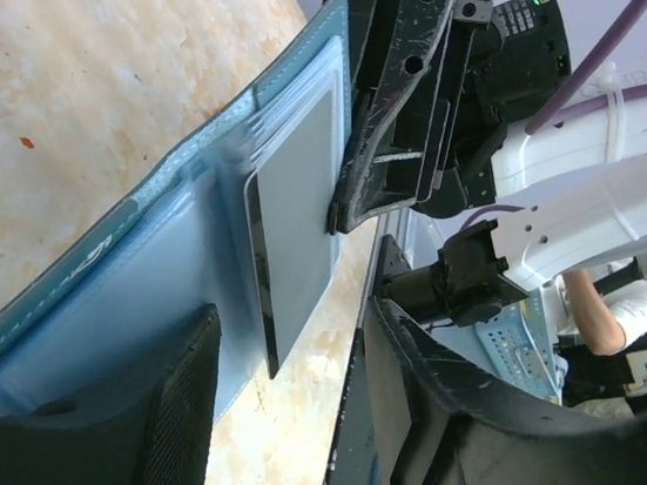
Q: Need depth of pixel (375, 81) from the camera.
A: 216 mm
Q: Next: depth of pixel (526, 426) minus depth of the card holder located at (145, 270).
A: -44 mm
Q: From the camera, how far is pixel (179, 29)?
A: 398 mm
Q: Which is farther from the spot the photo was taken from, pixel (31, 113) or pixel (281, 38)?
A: pixel (281, 38)
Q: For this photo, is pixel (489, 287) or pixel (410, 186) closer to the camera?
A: pixel (410, 186)
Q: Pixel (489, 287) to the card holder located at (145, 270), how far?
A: 441 mm
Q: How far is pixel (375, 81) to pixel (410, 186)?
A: 56 mm
